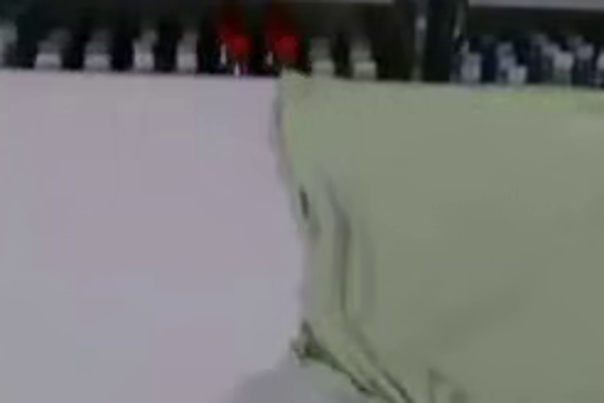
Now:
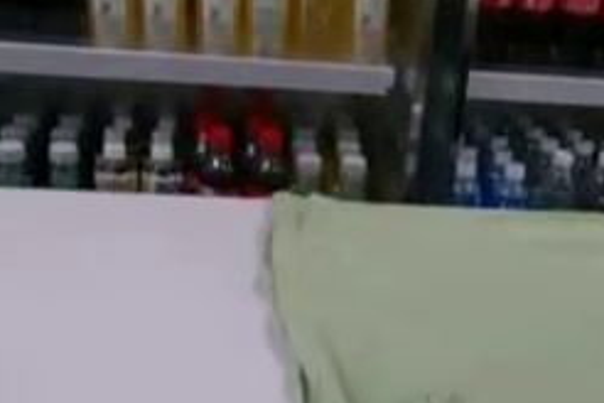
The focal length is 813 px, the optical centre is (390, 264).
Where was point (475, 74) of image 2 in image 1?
out of view
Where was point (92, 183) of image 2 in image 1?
hidden
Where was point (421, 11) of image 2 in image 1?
out of view
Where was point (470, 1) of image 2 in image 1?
out of view
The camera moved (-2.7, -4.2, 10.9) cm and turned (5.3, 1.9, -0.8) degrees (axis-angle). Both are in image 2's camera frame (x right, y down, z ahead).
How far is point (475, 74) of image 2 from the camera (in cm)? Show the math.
In image 1: out of view, so can't triangulate
Depth ≈ 120.6 cm
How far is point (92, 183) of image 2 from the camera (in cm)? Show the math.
In image 1: hidden, so can't triangulate
Depth ≈ 121.8 cm
